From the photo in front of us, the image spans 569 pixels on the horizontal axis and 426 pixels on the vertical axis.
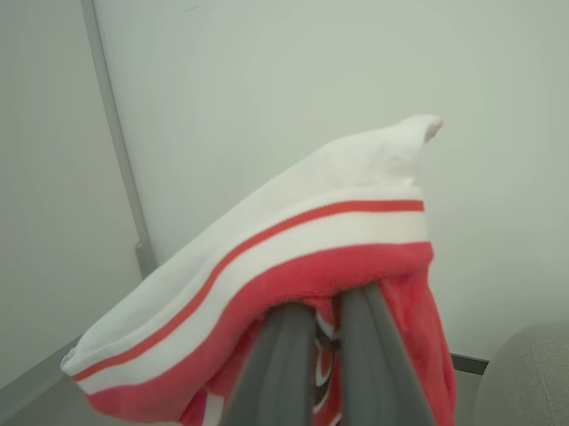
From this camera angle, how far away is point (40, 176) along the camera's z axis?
0.696m

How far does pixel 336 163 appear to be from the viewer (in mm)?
85

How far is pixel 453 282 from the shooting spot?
593 mm

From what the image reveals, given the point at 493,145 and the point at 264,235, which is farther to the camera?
the point at 493,145

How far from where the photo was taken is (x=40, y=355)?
722 mm

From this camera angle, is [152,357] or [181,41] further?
[181,41]

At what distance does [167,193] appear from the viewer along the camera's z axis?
0.863 meters

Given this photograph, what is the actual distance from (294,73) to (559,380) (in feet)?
2.012

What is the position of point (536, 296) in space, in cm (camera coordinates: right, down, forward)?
(49.6, 16.5, 52.8)

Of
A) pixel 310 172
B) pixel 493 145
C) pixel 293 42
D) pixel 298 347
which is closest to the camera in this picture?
pixel 298 347

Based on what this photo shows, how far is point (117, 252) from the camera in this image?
34.47 inches

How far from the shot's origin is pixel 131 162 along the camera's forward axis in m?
0.879

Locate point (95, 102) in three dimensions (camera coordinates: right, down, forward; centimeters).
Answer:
(-48.5, -28.5, 78.6)

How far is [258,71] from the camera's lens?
0.610 meters

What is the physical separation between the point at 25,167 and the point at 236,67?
50.9 cm

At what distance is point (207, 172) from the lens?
77.4 centimetres

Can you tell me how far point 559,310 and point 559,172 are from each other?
28.5 cm

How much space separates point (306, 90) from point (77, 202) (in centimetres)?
63.4

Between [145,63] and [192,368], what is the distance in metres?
0.813

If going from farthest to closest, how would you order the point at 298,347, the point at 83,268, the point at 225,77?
the point at 83,268, the point at 225,77, the point at 298,347

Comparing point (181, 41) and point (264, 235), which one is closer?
point (264, 235)

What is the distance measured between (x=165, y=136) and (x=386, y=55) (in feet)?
1.891

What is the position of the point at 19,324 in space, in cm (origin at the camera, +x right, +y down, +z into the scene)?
(-59.0, 24.9, 68.1)
